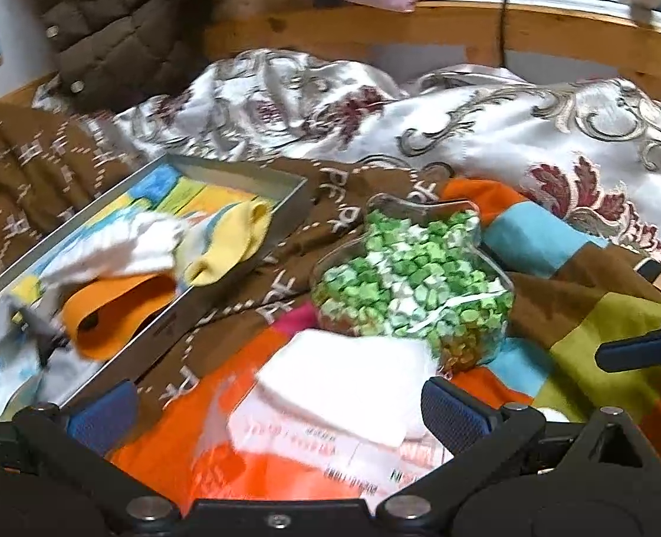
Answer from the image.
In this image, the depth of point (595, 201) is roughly 0.340 m.
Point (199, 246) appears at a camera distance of 0.344 m.
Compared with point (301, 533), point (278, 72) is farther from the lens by 0.528 m.
